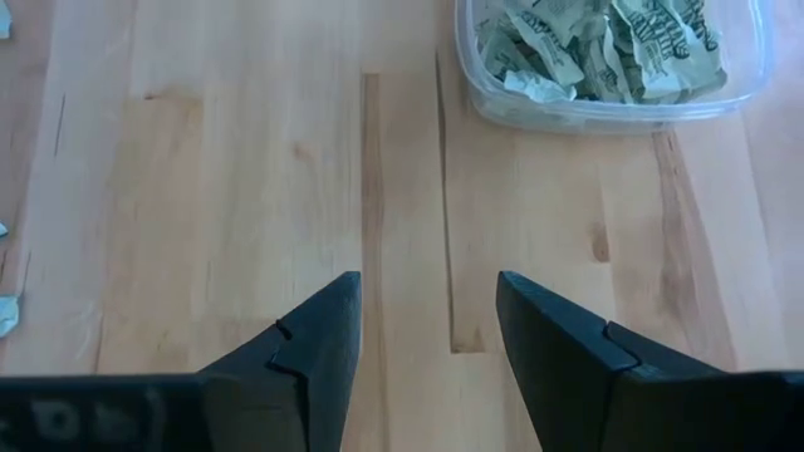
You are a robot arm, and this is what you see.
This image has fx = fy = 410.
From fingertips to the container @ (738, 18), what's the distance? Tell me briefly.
Estimated at 27.3 cm.
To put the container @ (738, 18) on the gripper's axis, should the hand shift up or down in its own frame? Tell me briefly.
Move the gripper up.
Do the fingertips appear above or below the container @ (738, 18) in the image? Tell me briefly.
The fingertips appear below the container @ (738, 18) in the image.
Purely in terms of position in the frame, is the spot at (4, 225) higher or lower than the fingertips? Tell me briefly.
The spot at (4, 225) is higher in the frame.
